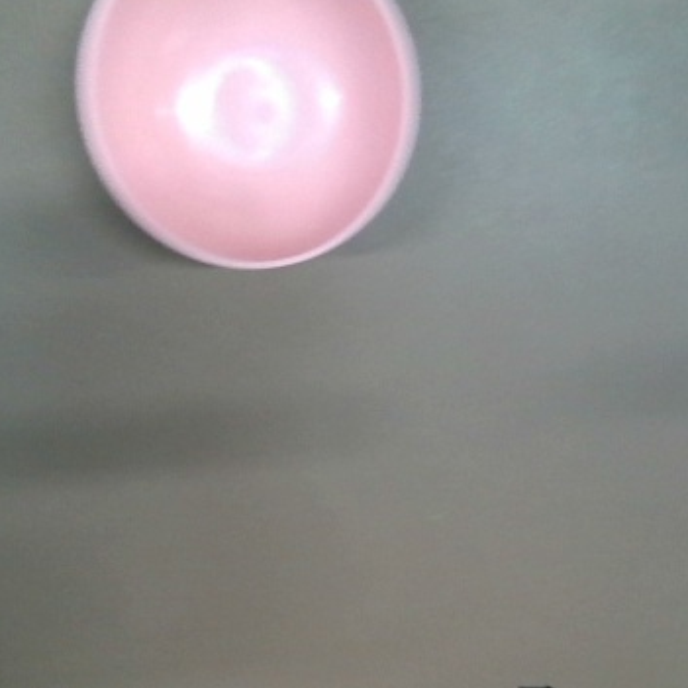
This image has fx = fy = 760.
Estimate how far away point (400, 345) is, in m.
0.40
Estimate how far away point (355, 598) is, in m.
0.44
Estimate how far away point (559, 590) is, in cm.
44.9
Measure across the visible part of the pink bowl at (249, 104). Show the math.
True size ≈ 13.6 cm
Opposite edges: (79, 108), (418, 108)
Size in the image = 418 - 79 = 339 px
